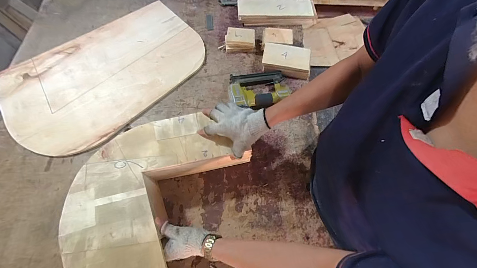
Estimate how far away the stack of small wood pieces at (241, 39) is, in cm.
82.3
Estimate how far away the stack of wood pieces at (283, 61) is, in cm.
79.4
